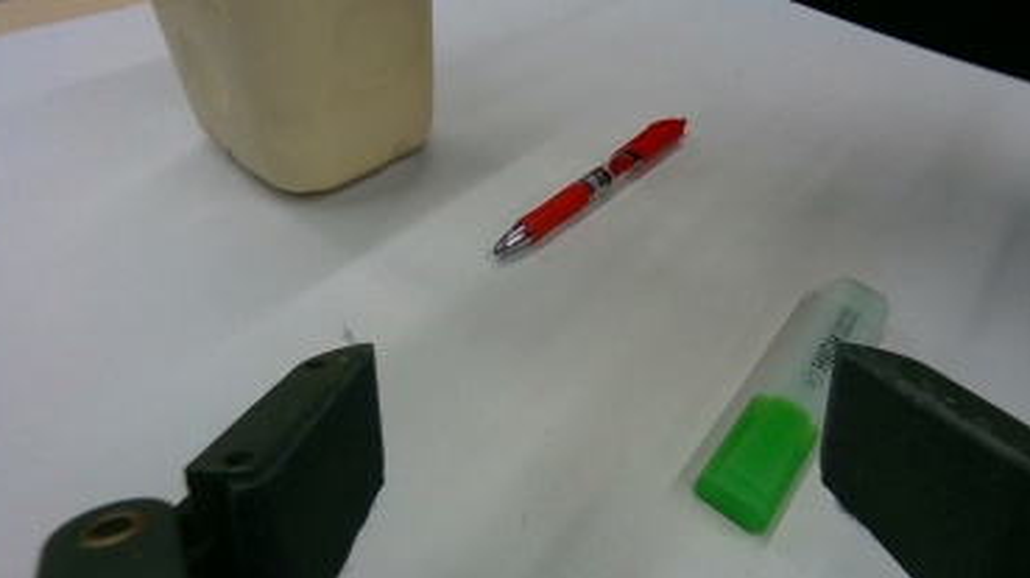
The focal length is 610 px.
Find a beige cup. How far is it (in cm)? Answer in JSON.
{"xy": [305, 71], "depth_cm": 21.0}
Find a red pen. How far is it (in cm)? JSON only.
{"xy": [660, 135], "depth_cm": 30.4}
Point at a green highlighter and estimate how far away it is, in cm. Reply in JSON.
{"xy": [749, 476], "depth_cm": 17.6}
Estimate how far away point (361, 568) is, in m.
0.160
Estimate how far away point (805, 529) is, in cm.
18.3
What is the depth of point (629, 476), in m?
0.188
